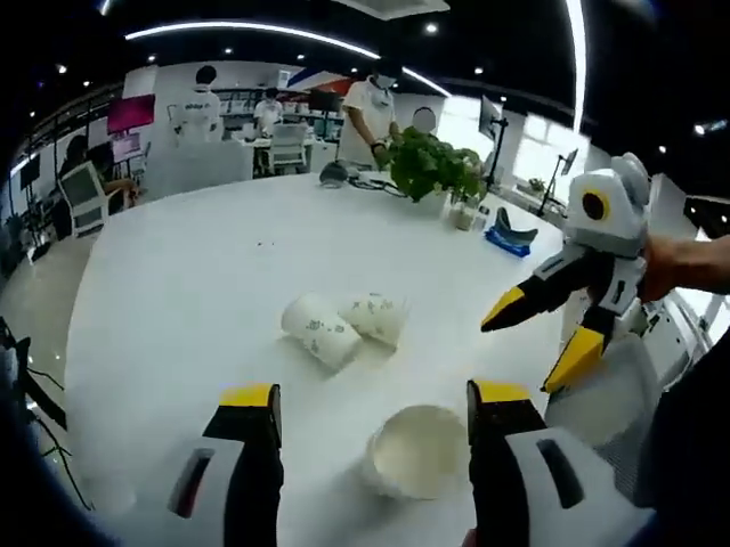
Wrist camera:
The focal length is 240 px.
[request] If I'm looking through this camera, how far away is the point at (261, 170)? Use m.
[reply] 2.566 meters
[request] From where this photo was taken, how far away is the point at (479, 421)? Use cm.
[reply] 7.1 centimeters
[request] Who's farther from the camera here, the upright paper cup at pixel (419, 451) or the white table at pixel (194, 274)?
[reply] the white table
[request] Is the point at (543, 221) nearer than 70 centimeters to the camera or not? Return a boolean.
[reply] false
